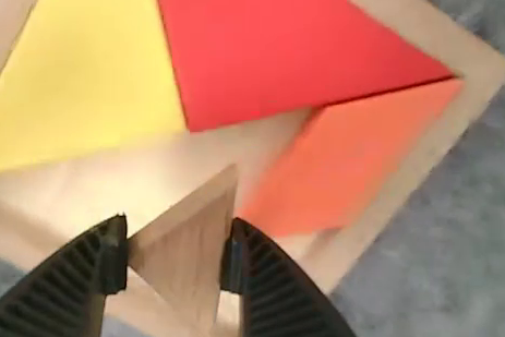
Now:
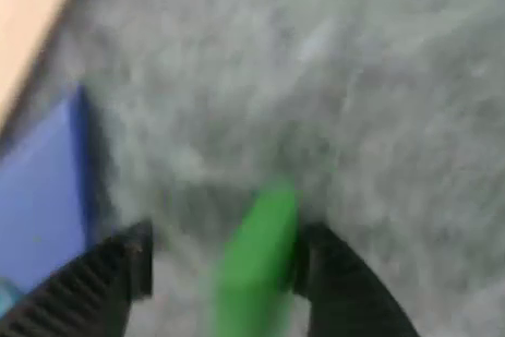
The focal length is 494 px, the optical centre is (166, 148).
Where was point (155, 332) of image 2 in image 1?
out of view
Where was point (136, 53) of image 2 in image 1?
[355, 302]
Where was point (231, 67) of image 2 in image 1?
[415, 309]
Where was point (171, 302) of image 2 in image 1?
out of view
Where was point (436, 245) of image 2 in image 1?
out of view
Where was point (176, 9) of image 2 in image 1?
[383, 278]
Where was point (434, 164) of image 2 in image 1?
out of view
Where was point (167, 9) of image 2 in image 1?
[378, 278]
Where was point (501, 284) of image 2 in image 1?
out of view
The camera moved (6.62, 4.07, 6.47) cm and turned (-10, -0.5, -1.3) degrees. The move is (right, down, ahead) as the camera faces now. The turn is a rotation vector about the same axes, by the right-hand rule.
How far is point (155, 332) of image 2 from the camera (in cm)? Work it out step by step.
Match in image 1: out of view, so can't triangulate
Depth by eye ~ 13.3 cm
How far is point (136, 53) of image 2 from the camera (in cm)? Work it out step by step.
Match in image 1: (355, 302)
Lens distortion: small
With the camera's turn undone = (355, 302) rotated by (10, 0.5, 1.3) degrees = (350, 216)
Parallax in x = 350 - 136 = 214 px
Pixels from centre = 350 - 166 = 184 px
Depth = (focal length * move right - pixels from centre * move ahead) / parallax = (494 * 6.62 - 184 * 6.47) / 214 = (3270.28 - 1190.48) / 214 = 2079.8 / 214 = 9.7 cm
